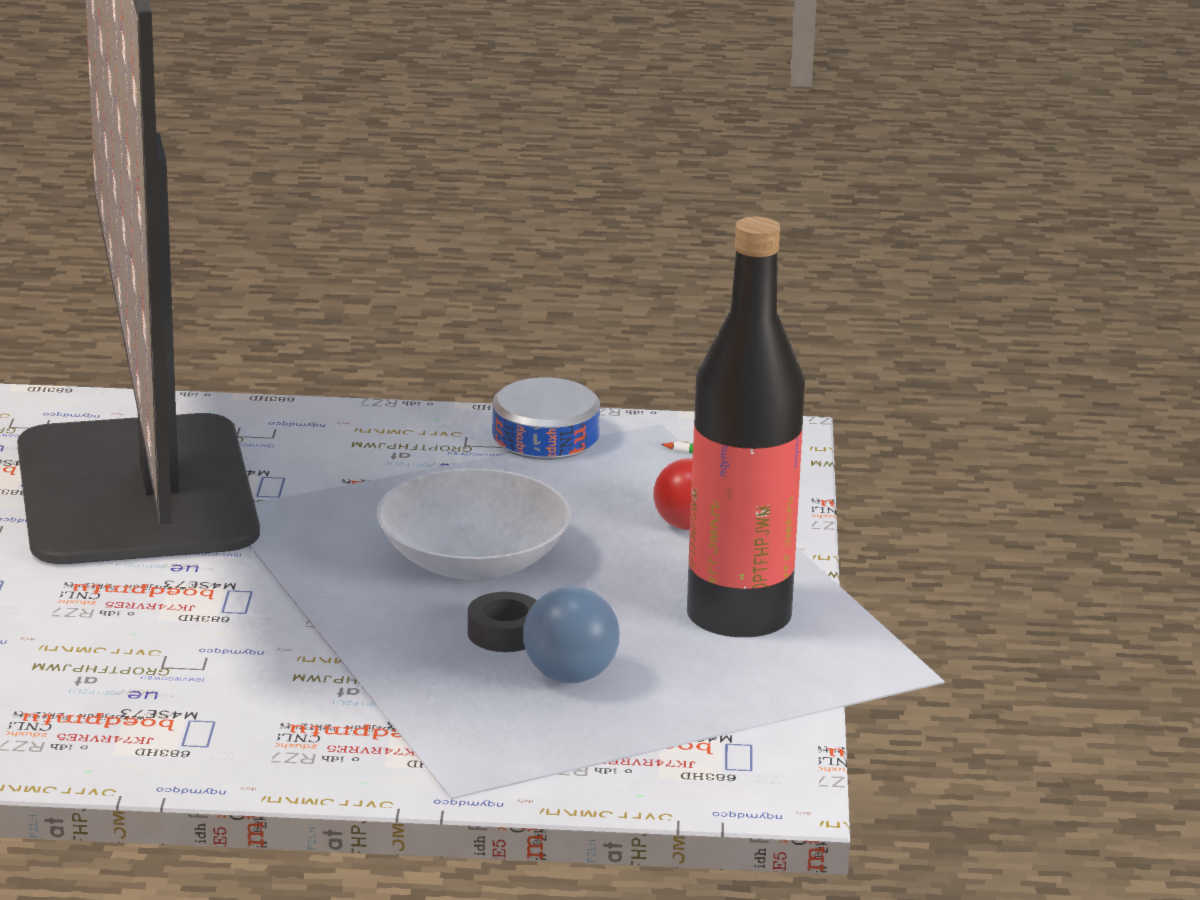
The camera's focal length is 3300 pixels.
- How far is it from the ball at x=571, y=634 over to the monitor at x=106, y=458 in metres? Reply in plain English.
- Taking depth into account, the ball at x=571, y=634 and the monitor at x=106, y=458 are 0.5m apart.
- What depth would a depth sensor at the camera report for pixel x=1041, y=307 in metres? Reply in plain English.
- Judging by eye, pixel x=1041, y=307 is 5.0m from the camera.
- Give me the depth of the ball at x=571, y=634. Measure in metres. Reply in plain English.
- From the lens, the ball at x=571, y=634 is about 2.2m away.
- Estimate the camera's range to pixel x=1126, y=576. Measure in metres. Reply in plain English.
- The camera sees pixel x=1126, y=576 at a depth of 4.2m.
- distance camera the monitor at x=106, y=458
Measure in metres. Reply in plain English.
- The estimated depth of the monitor at x=106, y=458 from the camera is 2.6m.
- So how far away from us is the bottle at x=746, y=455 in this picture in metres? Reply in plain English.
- The camera is separated from the bottle at x=746, y=455 by 2.3m.
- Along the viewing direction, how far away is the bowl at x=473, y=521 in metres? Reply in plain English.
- The camera is separated from the bowl at x=473, y=521 by 2.5m.
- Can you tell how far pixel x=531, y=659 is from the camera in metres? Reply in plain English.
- The z-distance from the camera to pixel x=531, y=659 is 2.3m.
